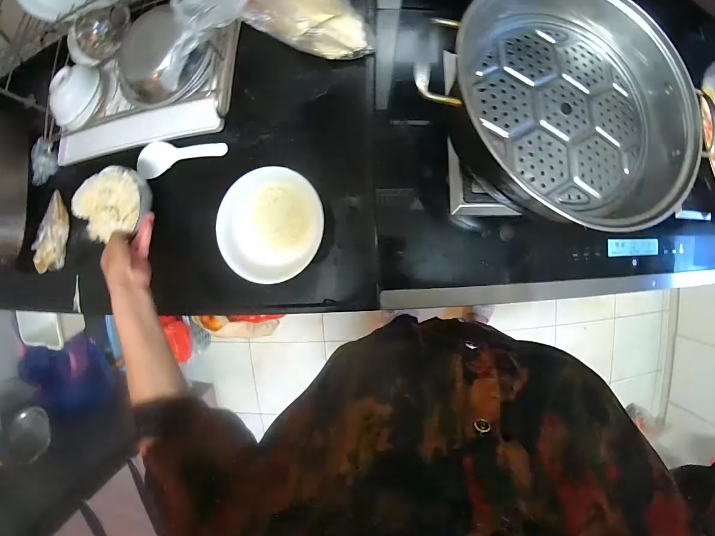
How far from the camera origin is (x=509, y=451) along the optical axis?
0.22 metres

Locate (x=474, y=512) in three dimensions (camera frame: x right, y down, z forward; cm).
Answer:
(6.2, 14.7, 17.8)

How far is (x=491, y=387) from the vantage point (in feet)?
0.90

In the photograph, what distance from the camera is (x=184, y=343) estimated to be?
1.05m

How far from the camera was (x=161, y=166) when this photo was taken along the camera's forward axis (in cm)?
51.3

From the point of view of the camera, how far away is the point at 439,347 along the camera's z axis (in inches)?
12.74

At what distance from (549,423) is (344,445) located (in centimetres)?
15.3

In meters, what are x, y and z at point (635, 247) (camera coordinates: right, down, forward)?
(0.473, -0.035, 0.505)

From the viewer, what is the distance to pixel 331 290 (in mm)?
560

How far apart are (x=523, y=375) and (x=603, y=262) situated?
36.6cm

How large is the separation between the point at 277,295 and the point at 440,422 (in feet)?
1.23

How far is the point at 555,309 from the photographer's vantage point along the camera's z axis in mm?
1242

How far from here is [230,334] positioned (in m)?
1.15

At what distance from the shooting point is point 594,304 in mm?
1237

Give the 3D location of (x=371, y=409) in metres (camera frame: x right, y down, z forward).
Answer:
(0.008, 0.109, 0.272)
